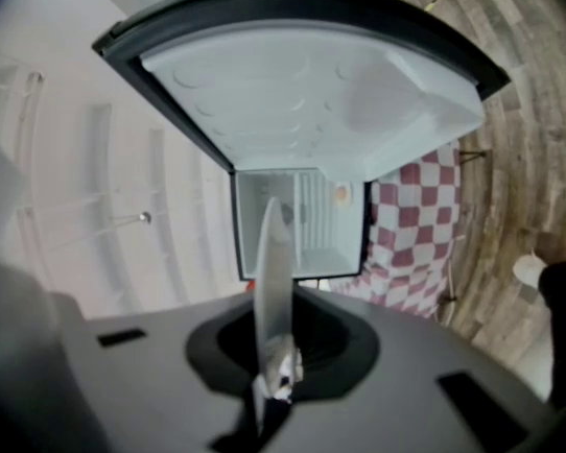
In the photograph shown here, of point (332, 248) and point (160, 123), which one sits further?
point (160, 123)

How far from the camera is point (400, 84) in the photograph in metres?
0.112

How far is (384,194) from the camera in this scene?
41.7cm

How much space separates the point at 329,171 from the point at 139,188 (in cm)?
336.5

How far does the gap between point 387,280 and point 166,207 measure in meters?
3.944

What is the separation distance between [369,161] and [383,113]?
0.608ft

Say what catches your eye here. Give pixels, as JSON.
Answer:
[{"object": "plate", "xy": [272, 259]}]

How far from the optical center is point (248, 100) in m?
0.161

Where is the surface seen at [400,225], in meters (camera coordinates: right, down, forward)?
(0.336, 0.005, 0.390)

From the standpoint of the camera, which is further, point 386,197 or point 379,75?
point 386,197

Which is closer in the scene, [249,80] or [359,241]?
[249,80]

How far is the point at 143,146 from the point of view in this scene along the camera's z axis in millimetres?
2160

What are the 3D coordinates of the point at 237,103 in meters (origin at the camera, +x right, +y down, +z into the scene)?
(-0.060, -0.158, 0.165)

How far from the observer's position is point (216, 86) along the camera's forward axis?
0.424 ft

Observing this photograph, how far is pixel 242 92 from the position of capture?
145 mm

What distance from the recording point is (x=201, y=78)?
0.114m

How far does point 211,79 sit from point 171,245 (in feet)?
13.375

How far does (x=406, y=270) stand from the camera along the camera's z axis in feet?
1.408
